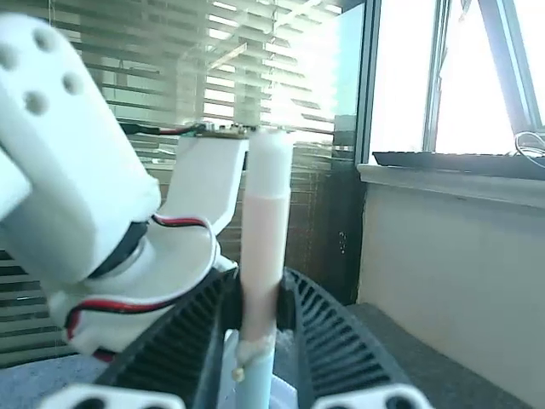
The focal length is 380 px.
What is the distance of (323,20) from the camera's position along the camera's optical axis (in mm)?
693

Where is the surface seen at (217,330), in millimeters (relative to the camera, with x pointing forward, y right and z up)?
(99, -17, -32)

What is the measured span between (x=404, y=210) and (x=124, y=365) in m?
0.616

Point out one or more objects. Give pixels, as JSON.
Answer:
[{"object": "window sill", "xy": [451, 170]}]

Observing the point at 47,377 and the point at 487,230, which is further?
the point at 487,230

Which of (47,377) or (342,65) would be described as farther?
(342,65)

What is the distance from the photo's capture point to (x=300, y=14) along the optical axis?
0.673 m

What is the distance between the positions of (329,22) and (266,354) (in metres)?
0.695

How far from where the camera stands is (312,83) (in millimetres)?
701

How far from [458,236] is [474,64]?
1.567ft

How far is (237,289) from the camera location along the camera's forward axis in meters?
0.117

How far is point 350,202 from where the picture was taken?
73.4 centimetres

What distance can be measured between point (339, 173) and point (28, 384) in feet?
1.872

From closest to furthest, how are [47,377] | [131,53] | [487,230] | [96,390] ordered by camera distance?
[96,390]
[47,377]
[487,230]
[131,53]

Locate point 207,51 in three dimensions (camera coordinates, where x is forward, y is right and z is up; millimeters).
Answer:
(613, -119, 244)

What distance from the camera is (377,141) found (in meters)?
0.747

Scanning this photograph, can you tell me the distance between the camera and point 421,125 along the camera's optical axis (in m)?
0.795

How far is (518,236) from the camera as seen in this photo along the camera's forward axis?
0.475 m
